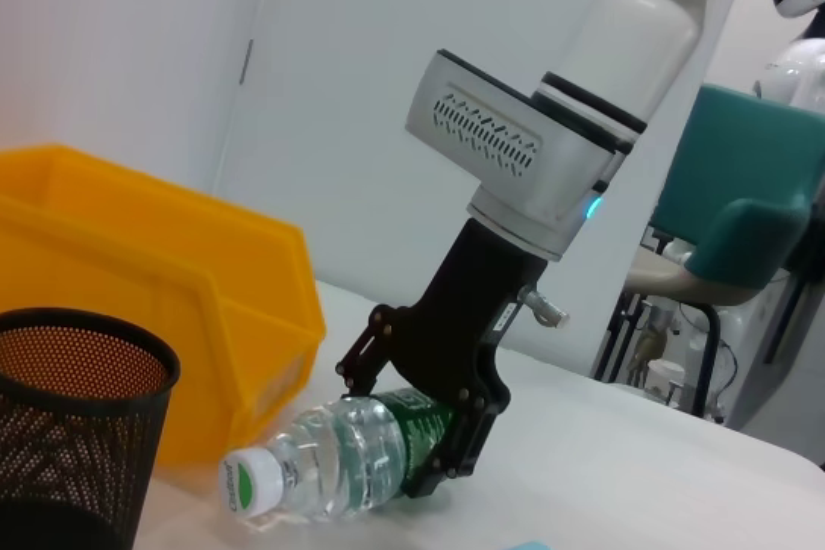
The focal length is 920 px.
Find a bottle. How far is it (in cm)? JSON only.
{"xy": [332, 458], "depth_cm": 45.1}
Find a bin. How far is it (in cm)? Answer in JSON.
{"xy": [128, 267], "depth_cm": 46.8}
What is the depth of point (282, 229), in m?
0.573
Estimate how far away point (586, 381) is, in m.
0.824
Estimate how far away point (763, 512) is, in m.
0.658
